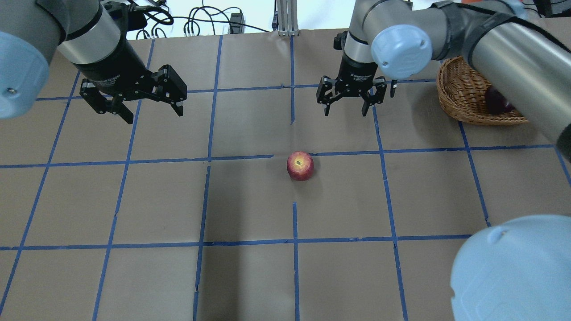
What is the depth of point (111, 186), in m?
0.876
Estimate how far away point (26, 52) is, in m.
0.262
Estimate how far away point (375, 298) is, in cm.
72.0
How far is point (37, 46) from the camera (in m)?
0.273
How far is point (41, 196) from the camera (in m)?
0.873
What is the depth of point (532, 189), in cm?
80.7
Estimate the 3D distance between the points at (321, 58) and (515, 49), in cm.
69.6
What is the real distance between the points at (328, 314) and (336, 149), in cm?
42.0
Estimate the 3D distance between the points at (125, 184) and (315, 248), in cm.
55.4
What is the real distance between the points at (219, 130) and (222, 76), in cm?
20.3
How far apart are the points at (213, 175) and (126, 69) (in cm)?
48.0
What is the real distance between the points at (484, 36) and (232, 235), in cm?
66.2
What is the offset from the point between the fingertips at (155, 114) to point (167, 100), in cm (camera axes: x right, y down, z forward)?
4.0, -1.6, -5.1
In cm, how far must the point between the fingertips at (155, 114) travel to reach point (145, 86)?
9.1
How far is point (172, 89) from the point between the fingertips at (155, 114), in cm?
9.6
